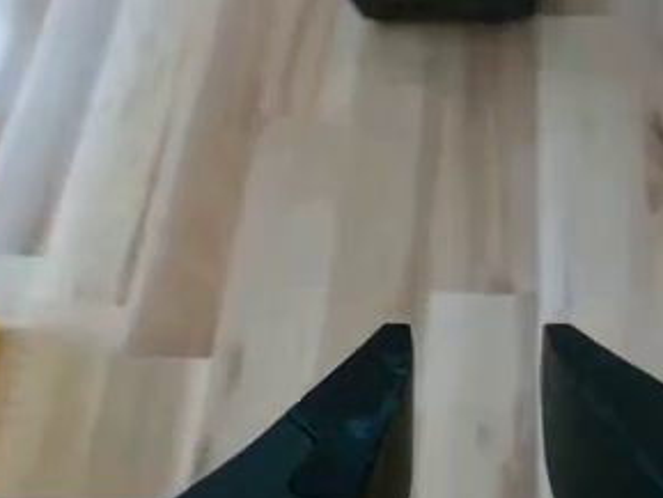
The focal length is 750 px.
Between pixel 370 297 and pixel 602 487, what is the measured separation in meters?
0.23

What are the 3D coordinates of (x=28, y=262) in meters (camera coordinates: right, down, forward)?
(-0.136, 0.006, 0.355)

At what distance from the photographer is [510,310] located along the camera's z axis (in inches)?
11.47

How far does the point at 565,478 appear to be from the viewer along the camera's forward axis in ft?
0.29

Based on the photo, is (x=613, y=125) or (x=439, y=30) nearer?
(x=613, y=125)

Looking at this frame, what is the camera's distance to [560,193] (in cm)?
30.7

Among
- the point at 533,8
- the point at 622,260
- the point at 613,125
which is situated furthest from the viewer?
the point at 533,8

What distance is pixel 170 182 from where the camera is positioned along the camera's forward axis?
0.36m

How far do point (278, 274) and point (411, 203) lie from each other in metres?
0.07

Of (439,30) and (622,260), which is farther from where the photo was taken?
(439,30)

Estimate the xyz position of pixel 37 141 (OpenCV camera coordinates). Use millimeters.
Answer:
(-145, -54, 386)

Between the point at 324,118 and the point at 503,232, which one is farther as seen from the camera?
the point at 324,118

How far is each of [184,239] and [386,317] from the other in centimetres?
10.1

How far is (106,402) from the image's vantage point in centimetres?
31.6

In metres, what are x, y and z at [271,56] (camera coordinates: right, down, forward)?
(-0.029, -0.097, 0.376)

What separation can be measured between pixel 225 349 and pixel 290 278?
0.129 ft

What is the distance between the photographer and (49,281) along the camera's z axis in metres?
0.35

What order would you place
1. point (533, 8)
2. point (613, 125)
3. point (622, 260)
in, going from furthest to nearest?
point (533, 8), point (613, 125), point (622, 260)

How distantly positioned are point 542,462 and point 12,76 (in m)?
0.33

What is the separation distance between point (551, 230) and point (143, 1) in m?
0.26

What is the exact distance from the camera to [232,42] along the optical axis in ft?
1.27

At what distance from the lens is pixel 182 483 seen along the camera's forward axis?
0.29 m

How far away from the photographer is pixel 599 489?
0.08m
